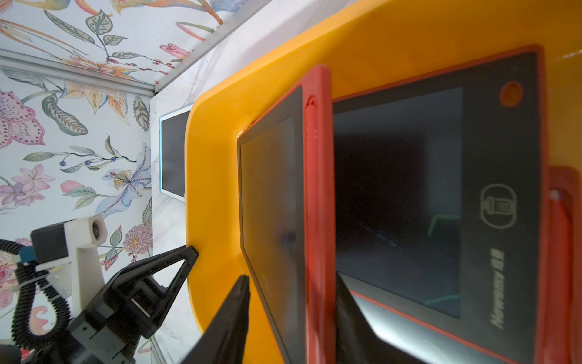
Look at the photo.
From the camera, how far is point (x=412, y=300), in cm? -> 12.5
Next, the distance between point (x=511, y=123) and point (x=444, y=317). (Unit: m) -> 0.100
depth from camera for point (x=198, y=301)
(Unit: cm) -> 23.4
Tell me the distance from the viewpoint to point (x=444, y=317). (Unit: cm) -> 11.4
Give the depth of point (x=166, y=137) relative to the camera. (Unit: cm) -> 50.0
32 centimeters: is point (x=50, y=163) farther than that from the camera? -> Yes.
